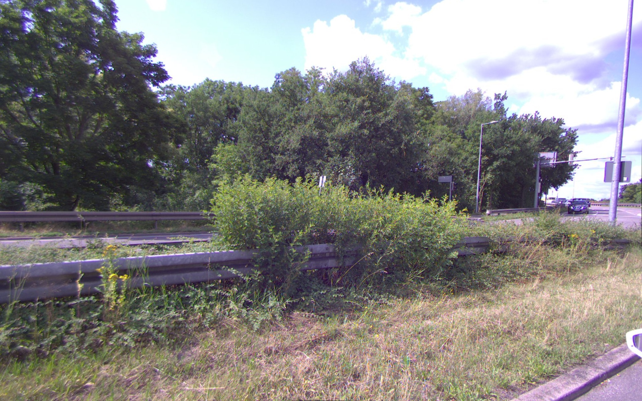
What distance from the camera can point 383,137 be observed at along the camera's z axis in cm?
2383

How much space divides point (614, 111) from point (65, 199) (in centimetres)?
1971

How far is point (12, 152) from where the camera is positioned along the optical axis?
41.8ft

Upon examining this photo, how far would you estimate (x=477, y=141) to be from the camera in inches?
1352

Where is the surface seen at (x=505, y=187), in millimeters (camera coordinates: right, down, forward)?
(25426, -2047, 46092)

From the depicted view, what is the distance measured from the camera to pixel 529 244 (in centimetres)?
579

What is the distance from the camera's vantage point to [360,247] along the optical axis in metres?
4.31

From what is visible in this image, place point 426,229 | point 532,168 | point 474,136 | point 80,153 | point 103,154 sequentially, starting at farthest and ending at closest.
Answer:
point 532,168 → point 474,136 → point 103,154 → point 80,153 → point 426,229

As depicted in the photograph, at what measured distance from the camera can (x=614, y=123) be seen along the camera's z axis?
9697mm

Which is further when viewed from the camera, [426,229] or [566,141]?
[566,141]

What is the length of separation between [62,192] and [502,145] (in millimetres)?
33952

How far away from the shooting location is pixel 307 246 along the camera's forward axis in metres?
3.91

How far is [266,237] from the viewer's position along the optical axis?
3.50 m

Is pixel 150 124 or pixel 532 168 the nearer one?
pixel 150 124

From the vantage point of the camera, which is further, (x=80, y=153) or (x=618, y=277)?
(x=80, y=153)

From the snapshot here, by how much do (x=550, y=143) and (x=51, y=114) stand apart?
4764 centimetres

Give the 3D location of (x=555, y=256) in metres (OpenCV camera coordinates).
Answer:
(4.26, 0.95, 6.05)

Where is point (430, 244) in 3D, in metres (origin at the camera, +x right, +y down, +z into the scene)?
(1.51, 0.56, 4.61)

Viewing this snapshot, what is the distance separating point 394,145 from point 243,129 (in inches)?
461

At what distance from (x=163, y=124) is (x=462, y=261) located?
1377 cm

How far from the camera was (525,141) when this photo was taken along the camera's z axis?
41.0 metres

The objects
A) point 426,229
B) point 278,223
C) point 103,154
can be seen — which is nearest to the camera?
point 278,223

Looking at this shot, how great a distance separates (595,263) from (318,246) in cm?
633
